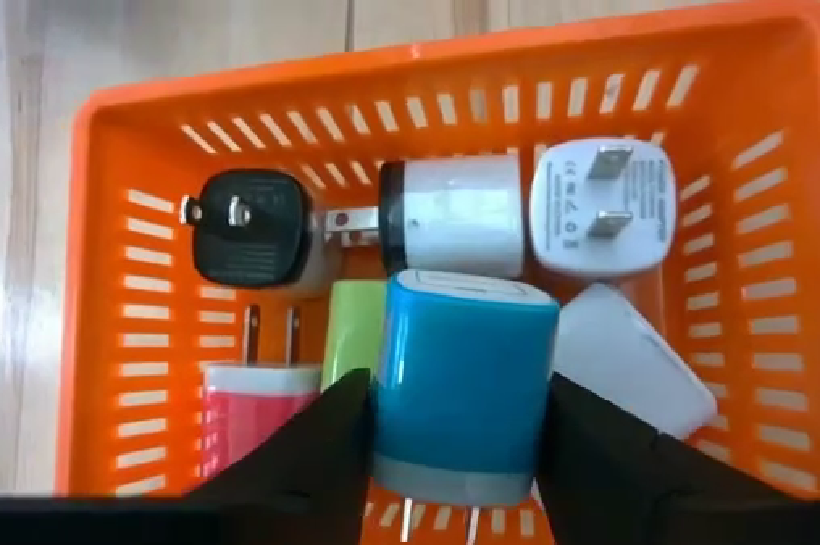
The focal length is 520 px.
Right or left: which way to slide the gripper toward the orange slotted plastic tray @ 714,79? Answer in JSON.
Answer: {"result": "right"}
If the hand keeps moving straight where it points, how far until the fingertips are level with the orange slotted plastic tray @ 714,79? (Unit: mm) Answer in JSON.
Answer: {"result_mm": 12}
